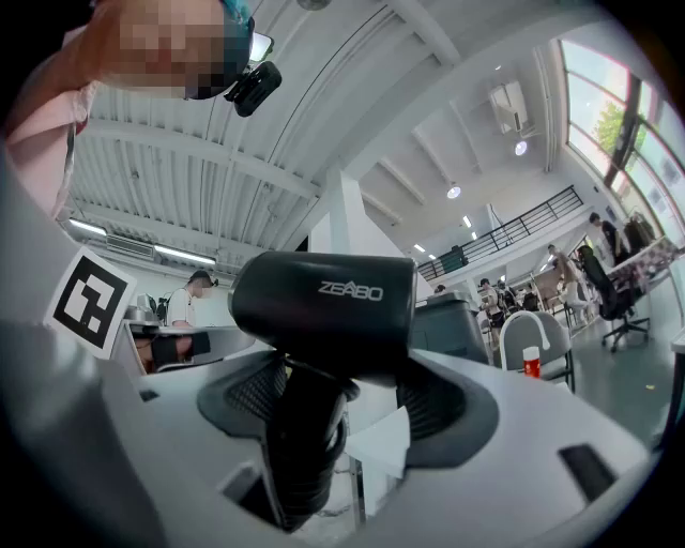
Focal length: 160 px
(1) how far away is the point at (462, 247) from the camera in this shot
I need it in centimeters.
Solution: Somewhere near 494.4 centimeters.
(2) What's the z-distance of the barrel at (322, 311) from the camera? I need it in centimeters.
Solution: Somewhere near 8.7 centimeters.
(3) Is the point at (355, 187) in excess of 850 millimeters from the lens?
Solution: Yes
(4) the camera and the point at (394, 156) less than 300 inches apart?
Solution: Yes
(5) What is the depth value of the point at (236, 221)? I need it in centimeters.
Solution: That's 216.1 centimeters.
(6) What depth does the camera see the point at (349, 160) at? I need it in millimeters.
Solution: Somewhere near 1350 millimeters.
